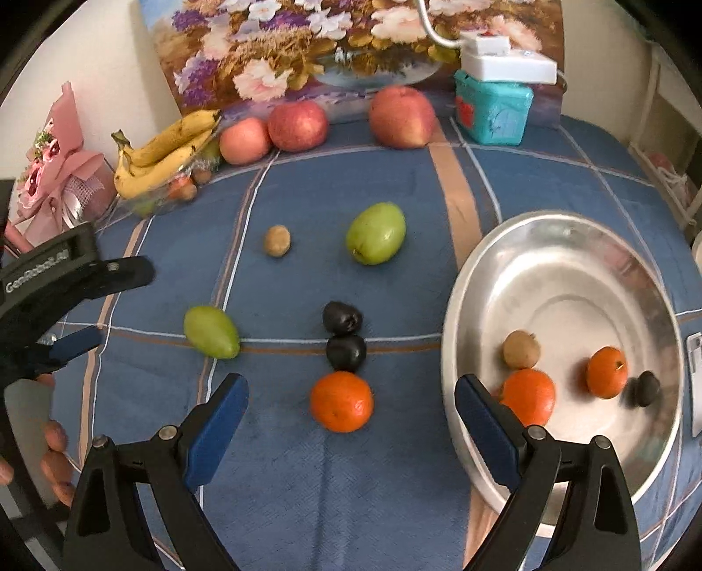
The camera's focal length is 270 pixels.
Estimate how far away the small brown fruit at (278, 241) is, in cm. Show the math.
True size ≈ 2.3 cm
Edges: (263, 241), (291, 241)
Size in the image = 291 - 263 = 28 px
Distance from the camera = focal length × true size / size in the image = 270 × 2.3 / 28 = 22.2 cm
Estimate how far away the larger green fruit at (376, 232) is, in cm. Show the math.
True size ≈ 3.8 cm
Edges: (358, 215), (397, 253)
Size in the image = √((397 - 358)² + (253 - 215)²) = 54 px
Distance from the camera = focal length × true size / size in the image = 270 × 3.8 / 54 = 19.0 cm
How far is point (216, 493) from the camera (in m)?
0.14
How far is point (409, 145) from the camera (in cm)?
24.4
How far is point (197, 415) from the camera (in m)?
0.07
